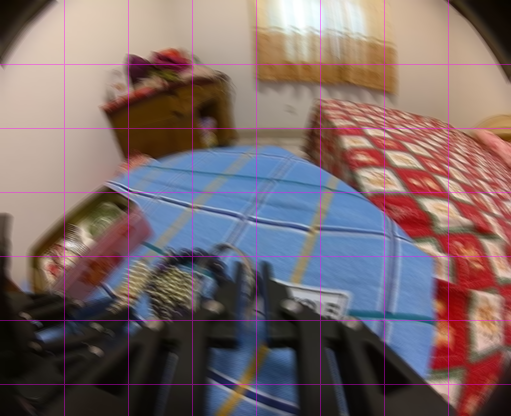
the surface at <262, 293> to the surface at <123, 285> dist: 6.8 in
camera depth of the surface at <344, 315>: 4.7 in
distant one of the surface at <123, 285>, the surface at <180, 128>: the surface at <180, 128>
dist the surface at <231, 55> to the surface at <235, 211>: 84.4 in
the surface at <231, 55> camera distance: 60.3 in
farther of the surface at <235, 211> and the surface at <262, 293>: the surface at <235, 211>
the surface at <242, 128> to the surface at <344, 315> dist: 91.7 in
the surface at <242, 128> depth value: 84.5 in
